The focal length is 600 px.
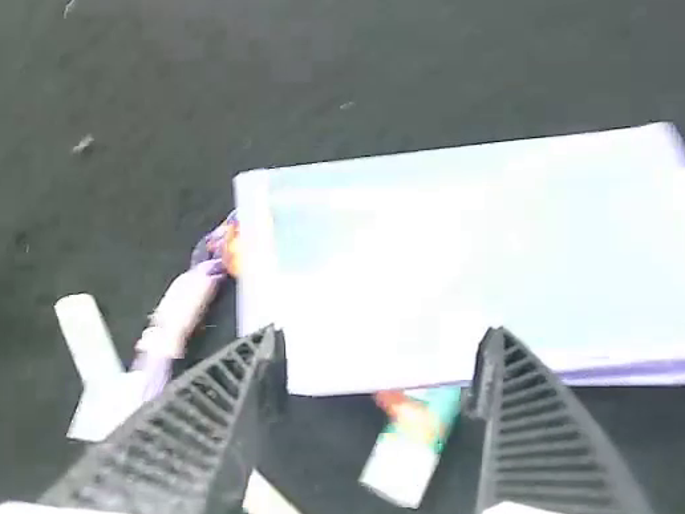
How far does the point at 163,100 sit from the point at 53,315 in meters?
0.13

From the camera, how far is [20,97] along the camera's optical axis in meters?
0.34

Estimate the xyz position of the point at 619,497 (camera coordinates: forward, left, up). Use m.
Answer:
(0.083, -0.037, -0.032)

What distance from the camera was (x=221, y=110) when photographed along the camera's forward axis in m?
0.33

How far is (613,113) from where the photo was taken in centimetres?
31.0

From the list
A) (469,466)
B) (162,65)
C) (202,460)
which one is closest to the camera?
(202,460)

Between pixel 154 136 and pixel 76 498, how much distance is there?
0.27 metres

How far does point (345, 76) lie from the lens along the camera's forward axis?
33.0cm

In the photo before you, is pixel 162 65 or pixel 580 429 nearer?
pixel 580 429

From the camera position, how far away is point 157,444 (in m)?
0.09

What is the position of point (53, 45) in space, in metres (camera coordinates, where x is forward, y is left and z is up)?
(0.352, 0.171, 0.125)

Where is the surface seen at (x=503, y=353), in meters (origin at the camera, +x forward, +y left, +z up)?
(0.117, -0.031, -0.019)

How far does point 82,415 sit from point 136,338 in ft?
0.12

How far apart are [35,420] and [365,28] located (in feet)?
0.86

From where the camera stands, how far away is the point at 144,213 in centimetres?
30.0

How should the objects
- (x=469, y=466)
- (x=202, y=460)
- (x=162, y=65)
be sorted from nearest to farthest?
(x=202, y=460) < (x=469, y=466) < (x=162, y=65)

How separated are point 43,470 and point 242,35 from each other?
248 millimetres

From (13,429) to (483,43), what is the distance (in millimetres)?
302

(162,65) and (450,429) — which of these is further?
(162,65)

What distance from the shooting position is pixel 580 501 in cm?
8.3

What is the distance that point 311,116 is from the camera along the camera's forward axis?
0.32m

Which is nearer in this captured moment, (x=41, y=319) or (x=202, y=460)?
(x=202, y=460)

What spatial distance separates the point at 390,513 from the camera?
235 mm
